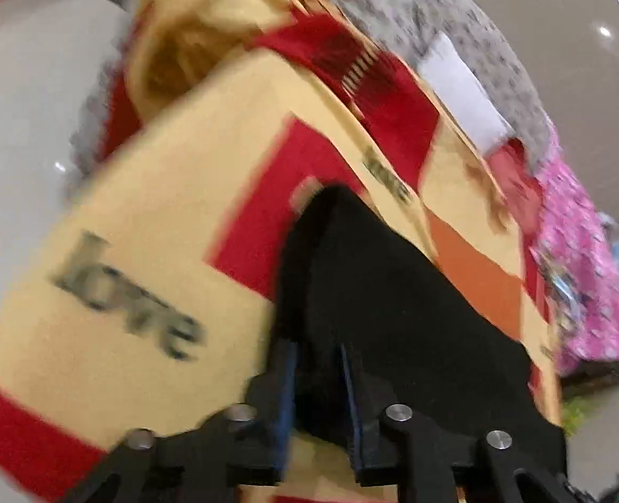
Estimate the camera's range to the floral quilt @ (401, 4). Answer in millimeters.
roughly 746 mm
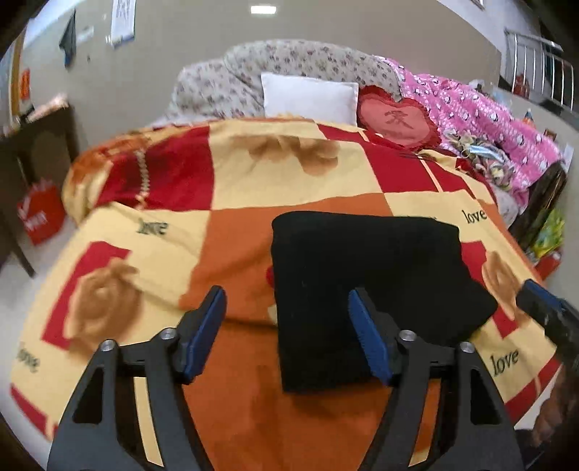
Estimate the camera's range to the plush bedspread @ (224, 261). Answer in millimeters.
roughly 221 mm
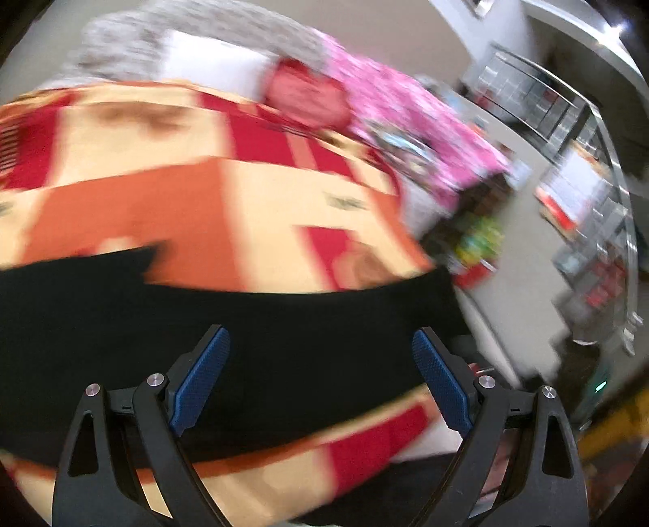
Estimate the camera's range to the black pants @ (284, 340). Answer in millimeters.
roughly 189 mm
